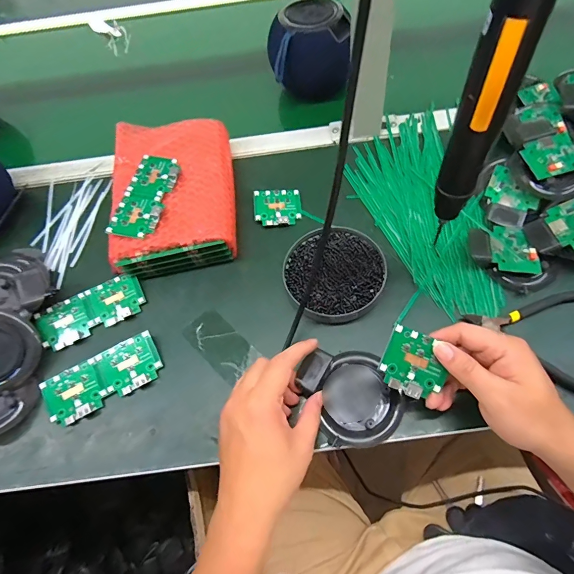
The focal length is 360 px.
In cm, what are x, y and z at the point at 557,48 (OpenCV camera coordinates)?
(78.9, -69.3, 99.1)

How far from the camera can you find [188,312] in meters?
0.421

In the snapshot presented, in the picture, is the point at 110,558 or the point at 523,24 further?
the point at 110,558

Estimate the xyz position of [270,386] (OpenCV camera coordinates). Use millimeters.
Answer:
(-13, 82, 295)

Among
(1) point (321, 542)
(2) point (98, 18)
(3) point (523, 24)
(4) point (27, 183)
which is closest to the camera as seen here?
(3) point (523, 24)

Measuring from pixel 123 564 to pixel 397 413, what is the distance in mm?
665

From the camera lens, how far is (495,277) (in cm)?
38.0

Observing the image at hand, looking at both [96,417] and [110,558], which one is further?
[110,558]

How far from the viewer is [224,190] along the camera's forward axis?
17.29 inches

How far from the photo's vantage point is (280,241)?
453 mm

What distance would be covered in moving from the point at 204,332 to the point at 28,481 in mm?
209

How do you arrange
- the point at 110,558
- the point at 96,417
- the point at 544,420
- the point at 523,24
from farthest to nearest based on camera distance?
the point at 110,558
the point at 96,417
the point at 544,420
the point at 523,24

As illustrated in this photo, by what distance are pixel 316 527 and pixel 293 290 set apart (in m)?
0.303

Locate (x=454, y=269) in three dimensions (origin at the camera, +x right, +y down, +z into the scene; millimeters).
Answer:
(191, -20, 394)

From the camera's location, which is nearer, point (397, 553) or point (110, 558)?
point (397, 553)

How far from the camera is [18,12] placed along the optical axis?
0.981 metres

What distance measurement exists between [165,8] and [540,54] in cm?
106.2

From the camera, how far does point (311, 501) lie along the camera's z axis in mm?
460

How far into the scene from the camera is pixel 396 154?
48.6 centimetres

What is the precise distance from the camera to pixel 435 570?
0.327 m

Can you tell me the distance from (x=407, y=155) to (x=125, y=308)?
0.408 metres

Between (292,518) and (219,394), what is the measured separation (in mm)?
205

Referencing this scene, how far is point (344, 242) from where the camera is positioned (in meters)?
0.408
